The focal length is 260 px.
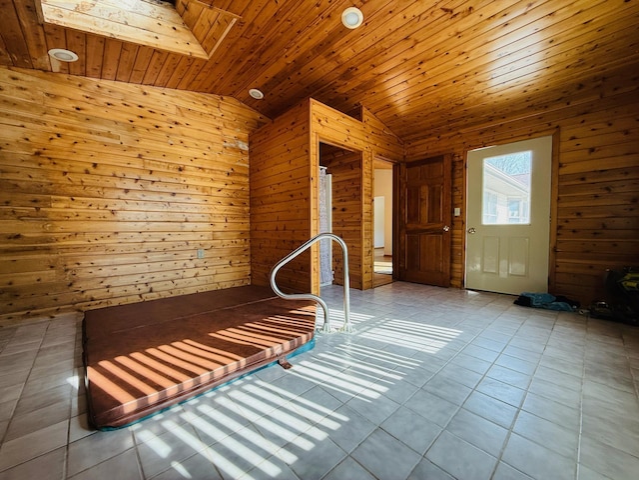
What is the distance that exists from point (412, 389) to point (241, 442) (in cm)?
102

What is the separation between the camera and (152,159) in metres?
3.52

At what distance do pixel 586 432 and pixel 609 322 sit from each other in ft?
7.27

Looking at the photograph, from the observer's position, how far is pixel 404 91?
12.0 feet

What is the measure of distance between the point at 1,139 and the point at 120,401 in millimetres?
3179

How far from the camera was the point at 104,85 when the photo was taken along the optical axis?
10.5 feet

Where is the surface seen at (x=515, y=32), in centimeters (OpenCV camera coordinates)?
(192, -202, 258)

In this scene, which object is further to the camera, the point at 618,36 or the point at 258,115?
the point at 258,115

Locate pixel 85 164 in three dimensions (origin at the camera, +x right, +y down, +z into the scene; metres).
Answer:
(-2.75, -0.89, 3.10)

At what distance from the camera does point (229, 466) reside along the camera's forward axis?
1.11 m

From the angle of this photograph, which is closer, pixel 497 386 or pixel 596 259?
pixel 497 386

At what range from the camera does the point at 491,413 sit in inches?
55.9

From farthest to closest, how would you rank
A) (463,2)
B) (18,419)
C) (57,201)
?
(57,201)
(463,2)
(18,419)

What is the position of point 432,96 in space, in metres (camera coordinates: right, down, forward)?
(1.57, -1.98, 3.65)

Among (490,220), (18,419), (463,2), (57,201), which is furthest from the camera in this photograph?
(490,220)

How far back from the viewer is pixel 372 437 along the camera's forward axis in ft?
4.13

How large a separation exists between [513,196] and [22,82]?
19.9 feet

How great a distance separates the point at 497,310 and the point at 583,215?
5.26 feet

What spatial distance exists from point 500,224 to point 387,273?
2424 mm

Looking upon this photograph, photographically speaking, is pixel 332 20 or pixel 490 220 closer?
pixel 332 20

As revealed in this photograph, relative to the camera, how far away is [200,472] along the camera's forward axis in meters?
1.09

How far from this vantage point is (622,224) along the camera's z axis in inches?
118

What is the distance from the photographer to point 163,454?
1181mm
